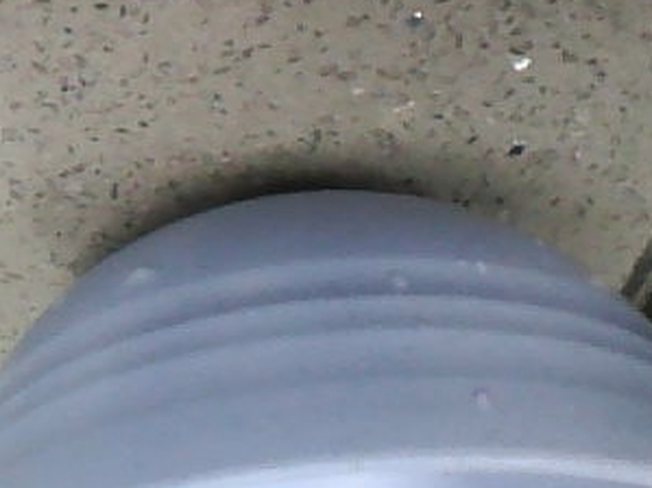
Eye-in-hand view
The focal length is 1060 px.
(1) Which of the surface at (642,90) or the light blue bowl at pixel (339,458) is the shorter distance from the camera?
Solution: The light blue bowl at pixel (339,458).
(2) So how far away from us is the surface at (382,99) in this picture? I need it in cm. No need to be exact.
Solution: 19 cm.
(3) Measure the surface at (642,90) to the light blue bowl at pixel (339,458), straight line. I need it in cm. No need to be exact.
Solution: 10 cm.
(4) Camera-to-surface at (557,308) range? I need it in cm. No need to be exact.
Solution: 16 cm.
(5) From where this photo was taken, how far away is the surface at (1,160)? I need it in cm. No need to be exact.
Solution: 19 cm.
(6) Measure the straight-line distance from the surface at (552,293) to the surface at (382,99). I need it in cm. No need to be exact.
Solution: 5 cm.
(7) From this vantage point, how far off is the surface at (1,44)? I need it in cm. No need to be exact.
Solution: 17 cm.
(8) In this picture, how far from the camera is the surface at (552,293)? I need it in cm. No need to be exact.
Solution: 17 cm.
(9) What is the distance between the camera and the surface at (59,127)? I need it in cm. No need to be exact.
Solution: 19 cm.
